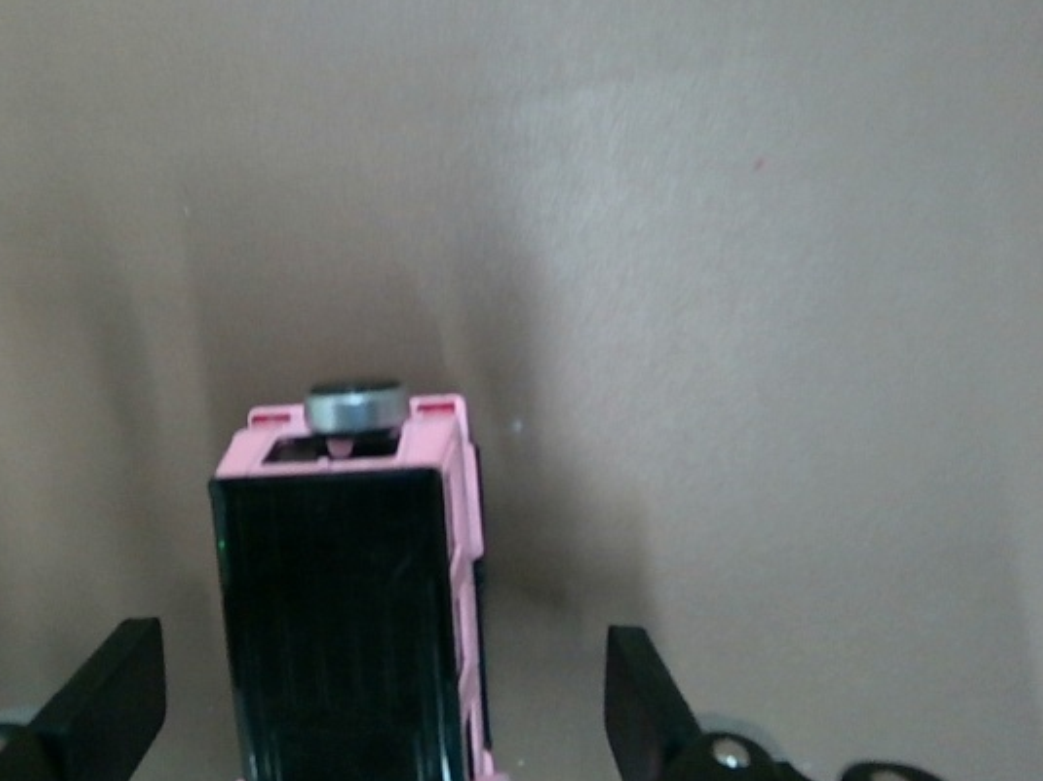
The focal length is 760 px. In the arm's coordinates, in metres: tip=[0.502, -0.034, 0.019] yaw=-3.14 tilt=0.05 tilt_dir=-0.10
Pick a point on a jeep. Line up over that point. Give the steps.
Jeep: pixel (347, 630)
Going straight down, the gripper lands at: (391, 643)
Error right in the picture ≈ -0.005 m
Error up in the picture ≈ 0.016 m
Picture right, in the arm's axes = (cos(yaw), sin(yaw)) = (cos(-3.14), sin(-3.14)) = (-1.000, -0.002)
Picture up, in the arm's axes = (-sin(yaw), cos(yaw)) = (0.002, -1.000)
Move = error right * picture right + error up * picture up = -0.005 * (-1.000, -0.002) + 0.016 * (0.002, -1.000) = (0.005, -0.016) m
Target = tip + move = (0.502, -0.034) + (0.005, -0.016) = (0.507, -0.050) m
Distance to move = sqrt(0.005^2 + (-0.016)^2) = 0.017 m
Lined up before the move (within 0.02 m)? 0.017 < 0.02, so yes
